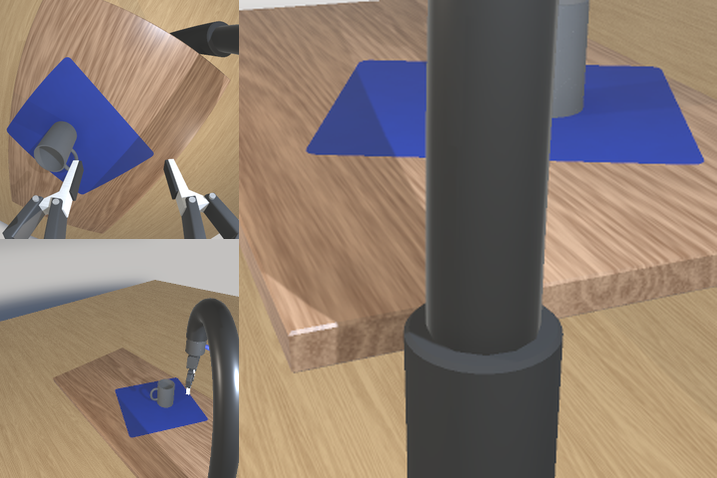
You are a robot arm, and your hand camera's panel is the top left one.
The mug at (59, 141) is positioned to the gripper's left.
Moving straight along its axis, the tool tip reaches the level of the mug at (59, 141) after 6.6 in.
